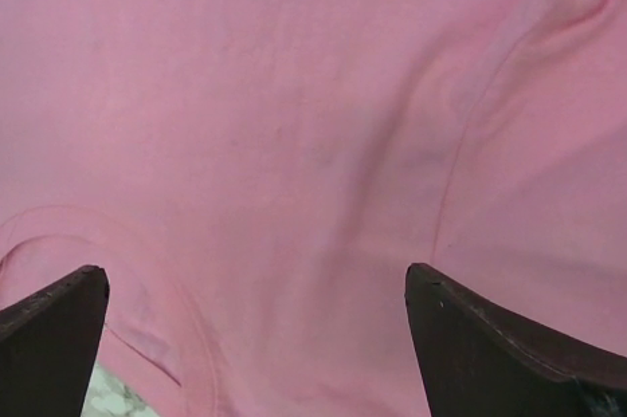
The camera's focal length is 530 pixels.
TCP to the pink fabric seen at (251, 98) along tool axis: 4.7 in
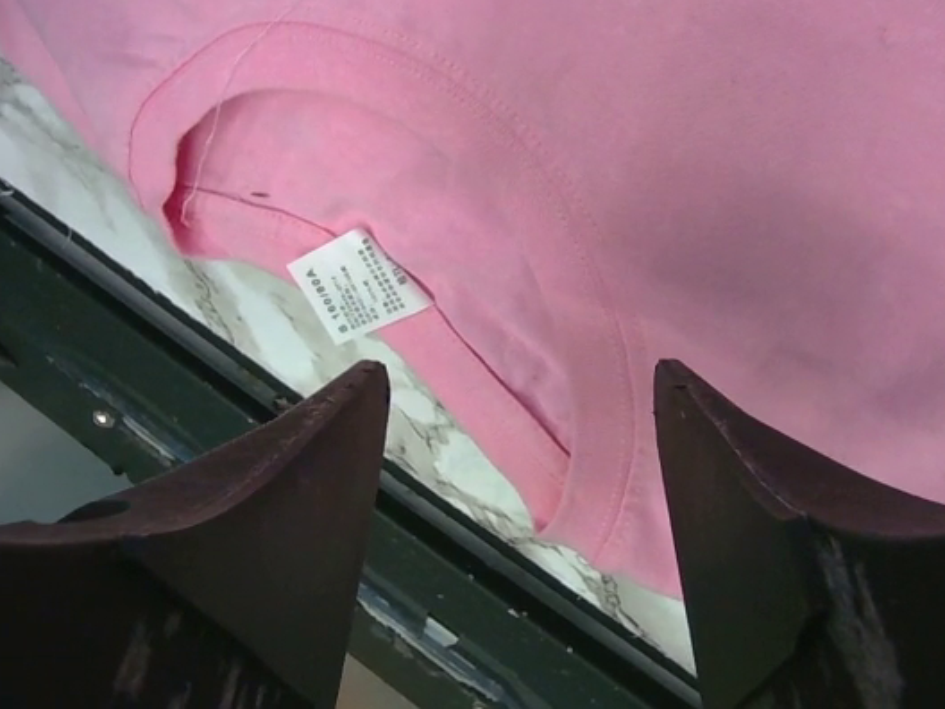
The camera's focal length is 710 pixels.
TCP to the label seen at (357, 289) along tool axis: 2.3 in
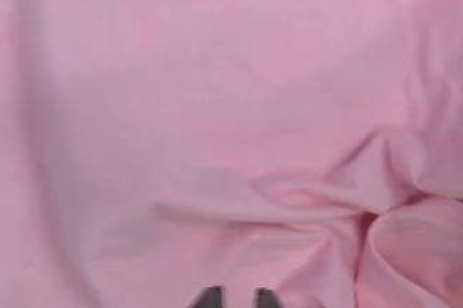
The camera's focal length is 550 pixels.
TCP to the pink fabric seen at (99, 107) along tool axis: 5.8 in
